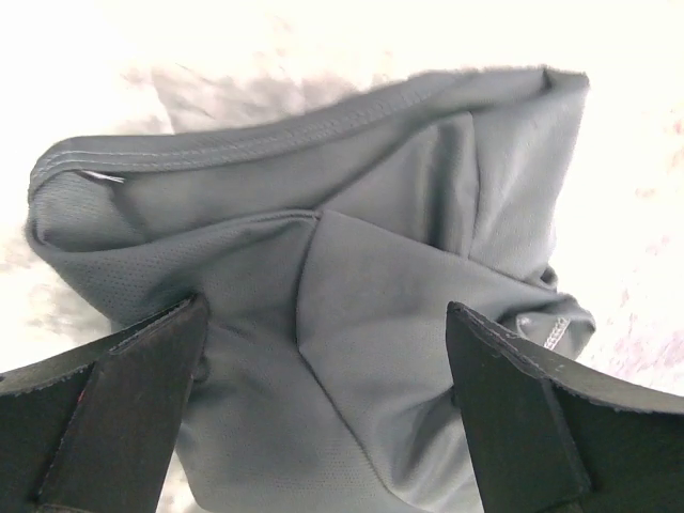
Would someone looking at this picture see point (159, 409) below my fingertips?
yes
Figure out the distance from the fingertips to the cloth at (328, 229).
1.3 inches
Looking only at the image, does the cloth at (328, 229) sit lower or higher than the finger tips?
higher
